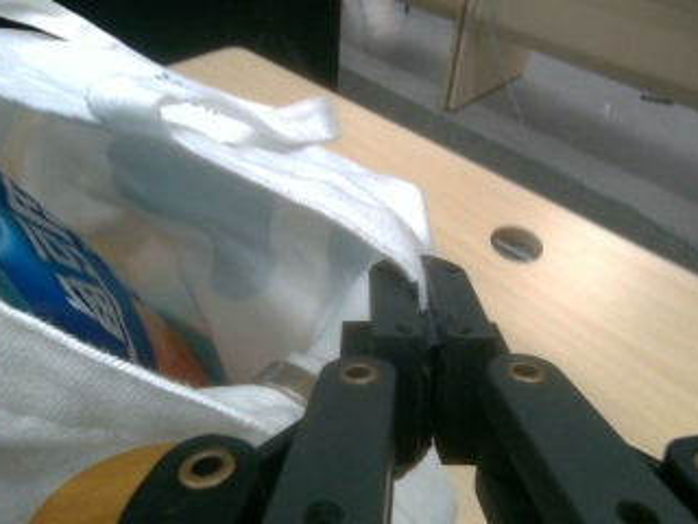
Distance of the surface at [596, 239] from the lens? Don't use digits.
eighteen inches
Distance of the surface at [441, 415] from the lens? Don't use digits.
three inches
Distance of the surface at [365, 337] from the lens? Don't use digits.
three inches
